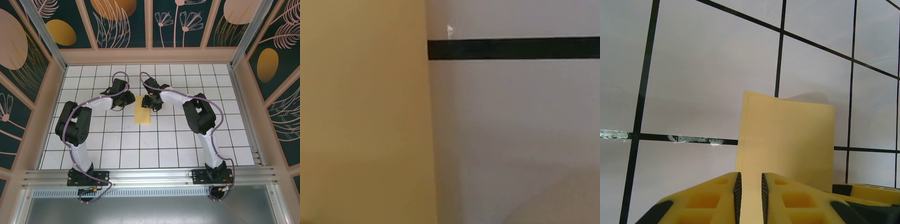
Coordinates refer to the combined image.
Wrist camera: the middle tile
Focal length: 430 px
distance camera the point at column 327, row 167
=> About 9.4 cm.
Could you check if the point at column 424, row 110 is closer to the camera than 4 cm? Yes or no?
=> No
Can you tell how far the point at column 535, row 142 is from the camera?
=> Maybe 8.3 cm.
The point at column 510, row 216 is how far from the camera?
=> Looks like 8.9 cm.
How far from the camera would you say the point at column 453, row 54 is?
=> Somewhere near 8.1 cm.
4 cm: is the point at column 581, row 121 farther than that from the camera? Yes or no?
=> Yes
